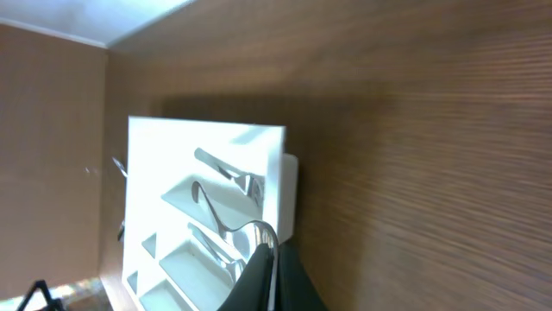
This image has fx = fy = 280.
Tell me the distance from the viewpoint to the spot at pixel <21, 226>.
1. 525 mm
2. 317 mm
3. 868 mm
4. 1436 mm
3.
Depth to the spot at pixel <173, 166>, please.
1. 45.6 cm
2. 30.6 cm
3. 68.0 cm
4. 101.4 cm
1.
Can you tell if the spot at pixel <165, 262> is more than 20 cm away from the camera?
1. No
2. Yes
2.
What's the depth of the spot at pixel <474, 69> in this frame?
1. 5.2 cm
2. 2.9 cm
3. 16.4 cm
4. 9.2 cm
3.
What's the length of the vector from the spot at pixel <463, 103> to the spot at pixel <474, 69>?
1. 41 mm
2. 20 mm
2.
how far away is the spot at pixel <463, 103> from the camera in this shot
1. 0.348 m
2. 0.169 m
2.
